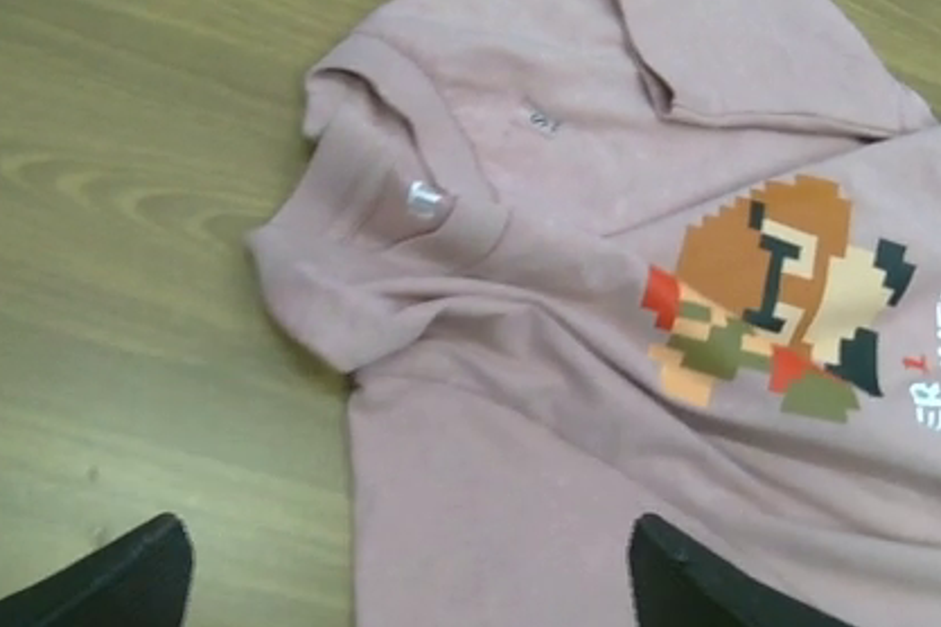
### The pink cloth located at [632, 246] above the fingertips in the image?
Yes.

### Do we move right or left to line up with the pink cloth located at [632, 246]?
Right.

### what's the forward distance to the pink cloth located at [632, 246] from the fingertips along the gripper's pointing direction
8.5 in.

